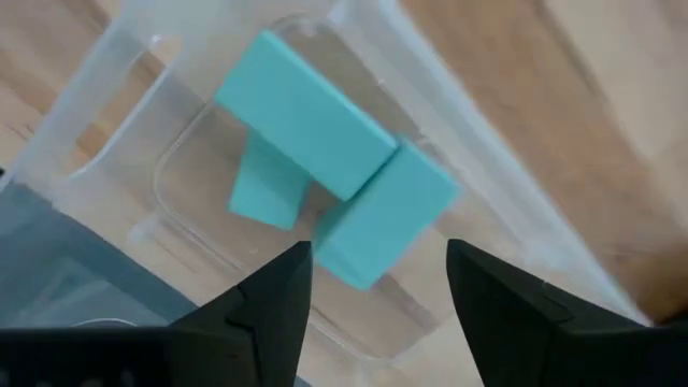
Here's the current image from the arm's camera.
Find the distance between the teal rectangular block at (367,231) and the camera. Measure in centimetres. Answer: 14.2 centimetres
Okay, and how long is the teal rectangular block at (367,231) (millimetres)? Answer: 62 millimetres
